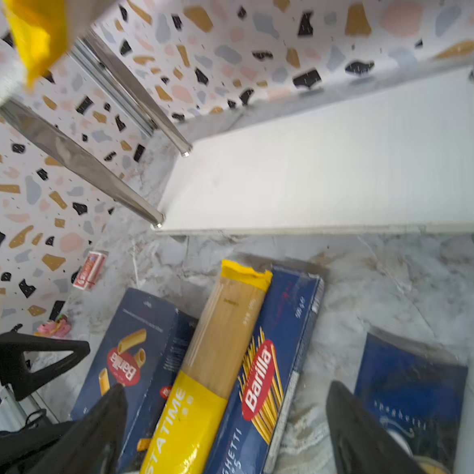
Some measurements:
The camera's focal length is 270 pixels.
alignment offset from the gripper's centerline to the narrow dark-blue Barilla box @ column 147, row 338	Left by 4.5 inches, down by 7.9 inches.
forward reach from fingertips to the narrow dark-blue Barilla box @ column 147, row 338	8.9 inches.
